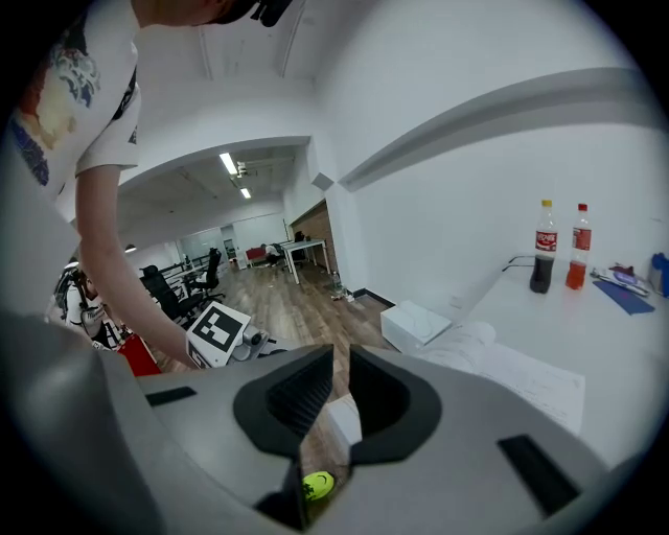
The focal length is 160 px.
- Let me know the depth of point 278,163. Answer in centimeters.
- approximately 342.9 centimeters
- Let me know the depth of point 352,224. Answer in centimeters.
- approximately 188.8 centimeters
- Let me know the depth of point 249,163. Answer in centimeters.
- approximately 291.0 centimeters
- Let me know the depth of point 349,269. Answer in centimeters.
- approximately 199.5 centimeters
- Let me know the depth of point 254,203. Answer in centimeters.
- approximately 506.0 centimeters
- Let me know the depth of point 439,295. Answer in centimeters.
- approximately 105.2 centimeters
